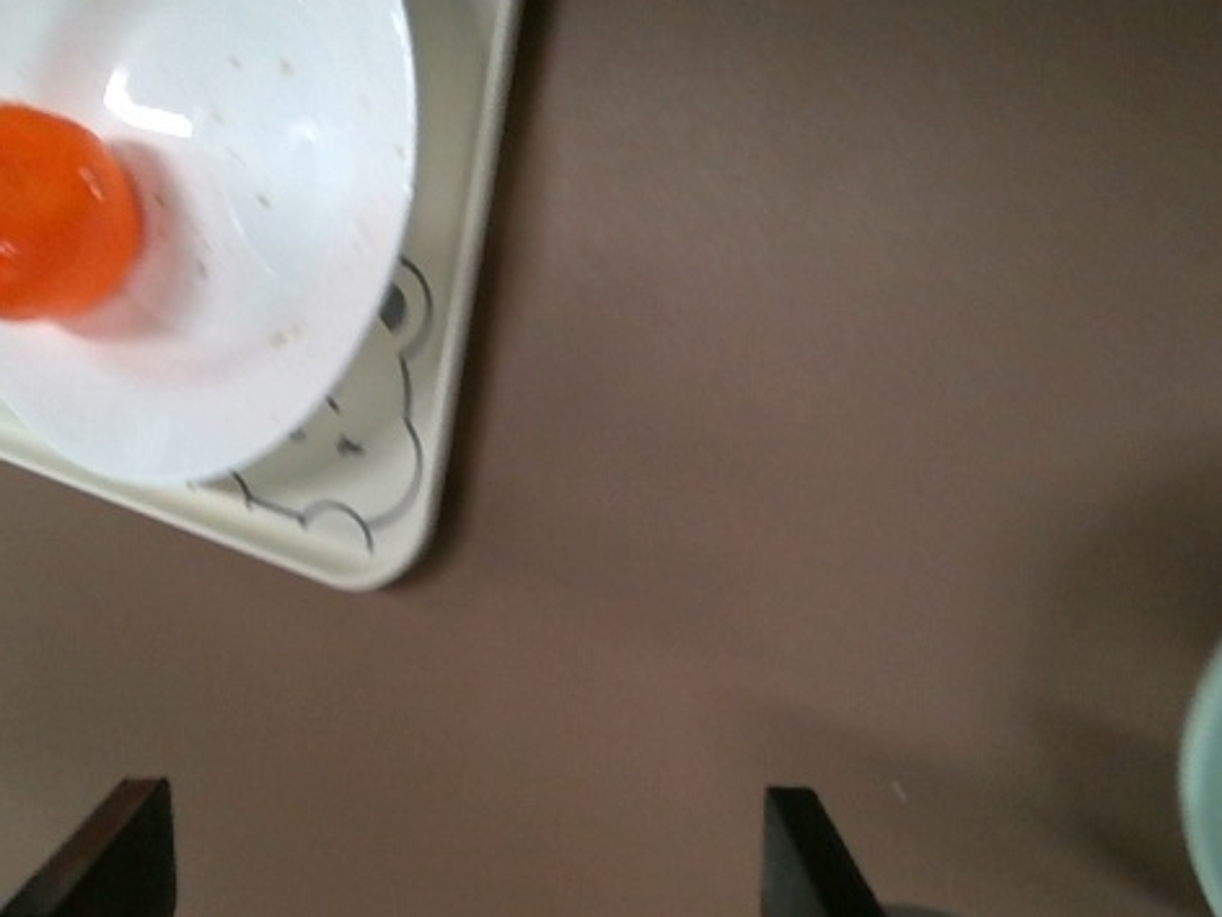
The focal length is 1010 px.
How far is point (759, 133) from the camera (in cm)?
27.4
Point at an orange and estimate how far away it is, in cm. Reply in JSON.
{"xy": [14, 200], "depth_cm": 33.0}
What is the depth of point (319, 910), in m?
0.369
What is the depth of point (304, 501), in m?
0.353
